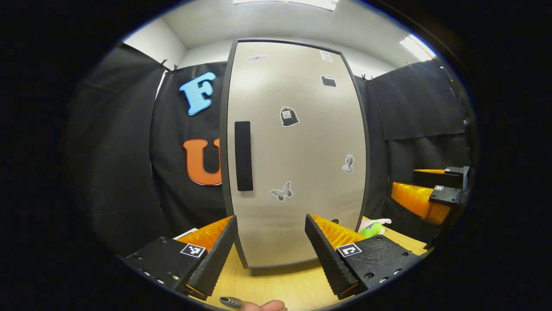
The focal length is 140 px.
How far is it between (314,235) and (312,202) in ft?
0.619

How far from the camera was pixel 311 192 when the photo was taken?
0.289m

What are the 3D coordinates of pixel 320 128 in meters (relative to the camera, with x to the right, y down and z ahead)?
(0.104, -0.072, 0.290)

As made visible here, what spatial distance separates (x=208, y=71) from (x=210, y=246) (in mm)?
1066

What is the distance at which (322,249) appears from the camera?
0.083 m

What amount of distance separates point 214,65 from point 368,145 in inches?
42.48

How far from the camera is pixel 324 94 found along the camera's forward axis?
293 mm

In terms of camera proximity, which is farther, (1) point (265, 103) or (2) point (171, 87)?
(2) point (171, 87)

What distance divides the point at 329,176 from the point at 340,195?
0.227 feet

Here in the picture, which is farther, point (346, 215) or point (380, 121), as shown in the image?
point (380, 121)

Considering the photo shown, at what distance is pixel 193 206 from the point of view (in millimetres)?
653

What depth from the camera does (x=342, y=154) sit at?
301 mm

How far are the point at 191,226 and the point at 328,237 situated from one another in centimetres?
90.0

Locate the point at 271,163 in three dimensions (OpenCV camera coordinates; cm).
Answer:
(-0.4, 1.5, 27.3)

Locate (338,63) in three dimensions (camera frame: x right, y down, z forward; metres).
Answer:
(0.204, -0.336, 0.302)

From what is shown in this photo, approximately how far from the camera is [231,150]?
25.8cm

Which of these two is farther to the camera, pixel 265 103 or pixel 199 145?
pixel 199 145

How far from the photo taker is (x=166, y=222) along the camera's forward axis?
58.5 cm

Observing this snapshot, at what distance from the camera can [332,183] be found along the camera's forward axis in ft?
0.977

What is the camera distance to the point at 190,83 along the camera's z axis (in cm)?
68.0

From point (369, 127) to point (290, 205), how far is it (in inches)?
35.42
